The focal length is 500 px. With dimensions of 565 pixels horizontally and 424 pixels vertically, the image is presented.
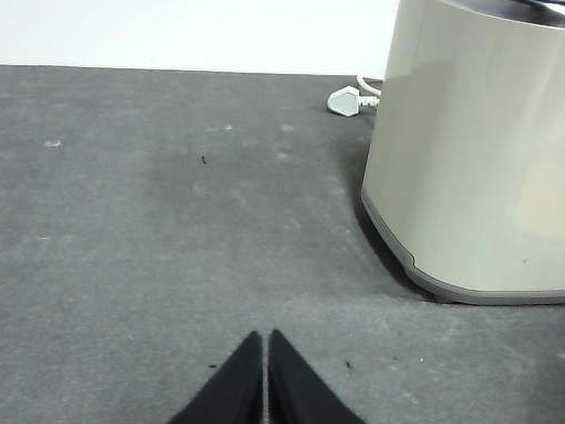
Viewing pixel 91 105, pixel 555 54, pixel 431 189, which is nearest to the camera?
pixel 555 54

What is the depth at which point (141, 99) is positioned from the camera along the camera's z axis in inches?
23.60

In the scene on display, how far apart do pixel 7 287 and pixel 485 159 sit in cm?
28.6

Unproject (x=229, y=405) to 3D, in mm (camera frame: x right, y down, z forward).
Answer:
(-9, 33, 84)

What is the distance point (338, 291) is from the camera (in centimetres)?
32.7

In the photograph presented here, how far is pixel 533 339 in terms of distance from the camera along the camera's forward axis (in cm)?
30.6

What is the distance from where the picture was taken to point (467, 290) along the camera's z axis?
30.5 centimetres

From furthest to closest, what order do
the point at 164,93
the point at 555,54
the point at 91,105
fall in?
the point at 164,93 → the point at 91,105 → the point at 555,54

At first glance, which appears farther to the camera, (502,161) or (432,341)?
(432,341)

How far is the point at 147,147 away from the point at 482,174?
32.9 cm

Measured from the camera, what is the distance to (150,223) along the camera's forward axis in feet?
1.234

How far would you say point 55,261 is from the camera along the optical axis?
0.328m

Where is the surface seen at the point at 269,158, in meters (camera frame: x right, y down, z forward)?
(-0.013, -0.053, 0.491)

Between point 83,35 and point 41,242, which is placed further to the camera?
point 83,35

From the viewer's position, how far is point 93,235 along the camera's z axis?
1.173ft

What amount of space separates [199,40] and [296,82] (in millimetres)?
145

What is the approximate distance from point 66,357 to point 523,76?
267 mm

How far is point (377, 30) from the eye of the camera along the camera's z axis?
73.1cm

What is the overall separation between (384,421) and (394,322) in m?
0.072

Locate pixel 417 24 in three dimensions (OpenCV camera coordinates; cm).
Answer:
(7.7, -10.6, 29.1)

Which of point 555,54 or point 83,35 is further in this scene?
point 83,35

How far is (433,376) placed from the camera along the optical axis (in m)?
0.274

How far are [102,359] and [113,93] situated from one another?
1.404 ft
